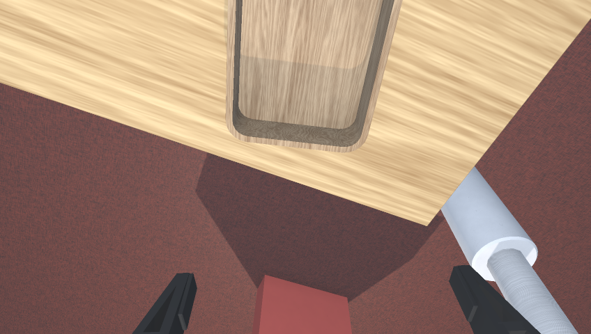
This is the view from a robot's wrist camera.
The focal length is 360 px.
**If I'm looking through this camera, how far away is the tray seen at 306,70 (centimeters)? No need to be exact.**
39cm

**What's the depth of pixel 410,69 in this frame (centimeters)? No need to be exact.**
39cm

**Distance of pixel 31,188 from camera < 60cm?**
No

**Pixel 64,44 and pixel 440,168: which of them is farther from the lens?**
Pixel 440,168

**How far away from the viewer does pixel 434,184 sit (centimeters)? No need to be exact.**
47cm

**Pixel 34,313 is how far from the camera (centimeters)? No need to be exact.**
190cm

**distance from camera to pixel 385,126 (centimeters)? No need to be exact.**
42cm

**How far is the tray seen at 306,70 located from pixel 385,126 (centimeters)? No need to be exact.**
12cm

